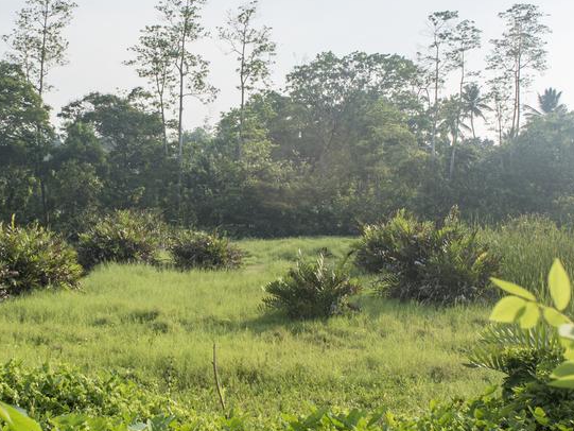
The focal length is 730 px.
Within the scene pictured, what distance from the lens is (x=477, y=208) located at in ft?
96.5

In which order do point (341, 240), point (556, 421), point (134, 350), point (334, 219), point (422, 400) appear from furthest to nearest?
point (334, 219) → point (341, 240) → point (134, 350) → point (422, 400) → point (556, 421)

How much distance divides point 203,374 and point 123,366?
74 cm

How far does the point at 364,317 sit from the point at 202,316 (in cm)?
179

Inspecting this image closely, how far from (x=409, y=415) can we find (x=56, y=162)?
86.5ft

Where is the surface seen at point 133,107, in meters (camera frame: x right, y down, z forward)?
(-6.50, -4.55, 30.30)

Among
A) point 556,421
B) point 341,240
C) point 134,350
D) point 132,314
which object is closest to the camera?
point 556,421

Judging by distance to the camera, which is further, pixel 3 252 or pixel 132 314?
pixel 3 252

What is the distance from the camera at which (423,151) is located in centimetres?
3299

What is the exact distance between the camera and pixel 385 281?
10.3 meters

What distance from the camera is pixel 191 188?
2826cm

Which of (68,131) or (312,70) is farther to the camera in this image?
(312,70)

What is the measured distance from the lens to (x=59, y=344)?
21.8 feet

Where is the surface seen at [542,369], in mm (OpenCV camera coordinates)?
(1215, 760, 3846)

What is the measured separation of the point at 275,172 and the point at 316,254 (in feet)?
40.6

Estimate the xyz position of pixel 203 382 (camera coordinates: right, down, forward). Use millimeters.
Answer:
(-640, 1270, 5481)

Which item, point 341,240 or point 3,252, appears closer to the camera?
point 3,252

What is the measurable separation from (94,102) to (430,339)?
2604 cm

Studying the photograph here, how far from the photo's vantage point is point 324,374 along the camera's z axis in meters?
5.72

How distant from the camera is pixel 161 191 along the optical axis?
28475 millimetres

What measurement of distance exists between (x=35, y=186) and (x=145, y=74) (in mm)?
6472

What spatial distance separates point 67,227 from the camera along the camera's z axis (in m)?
23.6

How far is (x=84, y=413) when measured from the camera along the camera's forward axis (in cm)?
365
